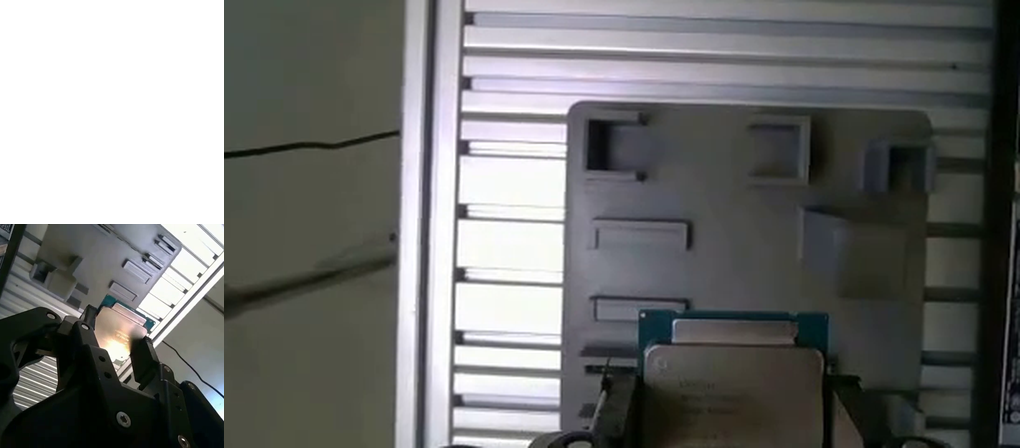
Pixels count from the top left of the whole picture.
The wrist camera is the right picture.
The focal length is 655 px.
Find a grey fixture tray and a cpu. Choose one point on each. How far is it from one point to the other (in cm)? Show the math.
Grey fixture tray: pixel (745, 151), depth ≈ 39.1 cm
Cpu: pixel (733, 432), depth ≈ 15.5 cm
Offset in the image plane ≈ 8.8 cm
Depth offset = 39.1 − 15.5 = 23.6 cm
Distance = √(offset in the image plane² + depth offset²) = √(8.8² + 23.6²) = 25.2 cm
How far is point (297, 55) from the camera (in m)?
1.259
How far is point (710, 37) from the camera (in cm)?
39.8
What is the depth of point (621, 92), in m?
0.401
